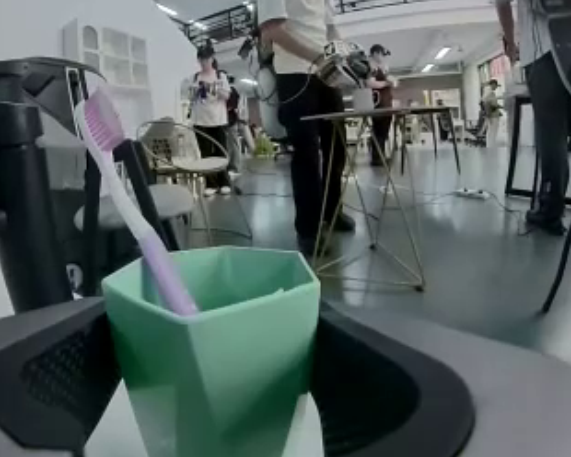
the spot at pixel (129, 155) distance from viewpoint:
55.6 cm
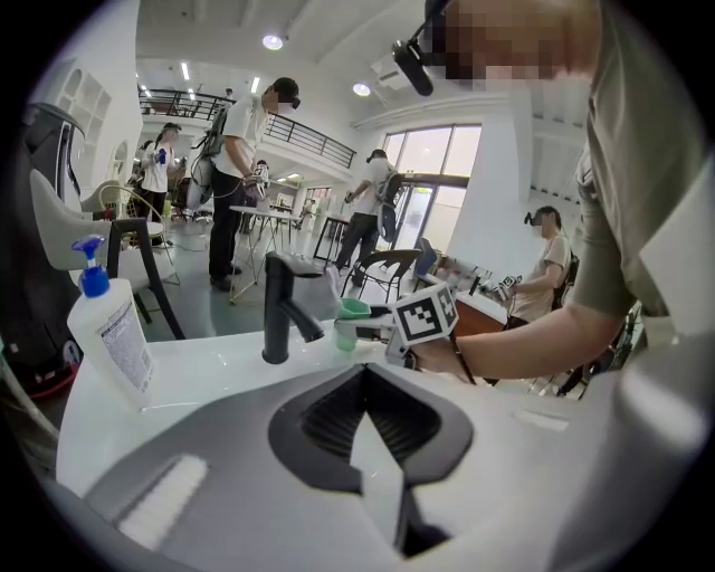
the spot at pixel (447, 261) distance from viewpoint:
330.6 cm
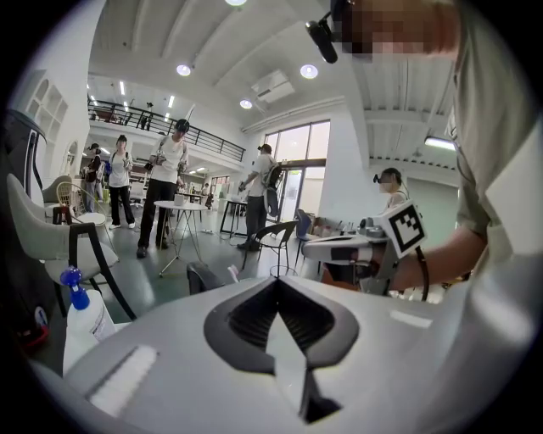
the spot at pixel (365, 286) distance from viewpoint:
15.6 cm
